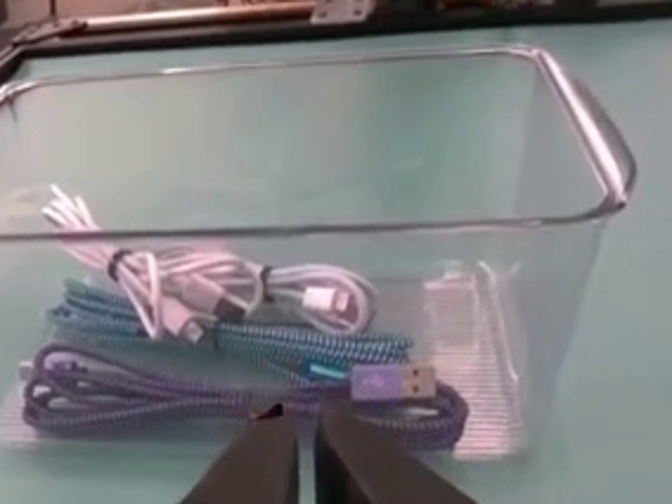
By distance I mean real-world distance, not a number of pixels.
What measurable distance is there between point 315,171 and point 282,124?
0.03 metres

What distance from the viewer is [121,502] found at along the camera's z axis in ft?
0.81

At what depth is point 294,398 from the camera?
0.885 feet

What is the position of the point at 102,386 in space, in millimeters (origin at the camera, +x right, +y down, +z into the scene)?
(-85, 49, 268)

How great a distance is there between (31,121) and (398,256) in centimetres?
24.5

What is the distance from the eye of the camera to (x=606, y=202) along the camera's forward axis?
214 millimetres

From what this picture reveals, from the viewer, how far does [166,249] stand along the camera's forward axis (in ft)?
0.75

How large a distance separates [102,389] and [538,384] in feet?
0.49

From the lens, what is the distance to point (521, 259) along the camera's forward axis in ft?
0.74

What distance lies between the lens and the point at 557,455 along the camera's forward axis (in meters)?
0.27

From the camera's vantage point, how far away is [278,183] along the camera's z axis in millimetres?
406

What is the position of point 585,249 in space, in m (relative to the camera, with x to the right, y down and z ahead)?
(0.067, 0.000, 0.219)

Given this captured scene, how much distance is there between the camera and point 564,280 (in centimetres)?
22.7

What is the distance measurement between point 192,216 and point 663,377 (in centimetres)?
23.6

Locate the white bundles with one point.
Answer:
[195,289]
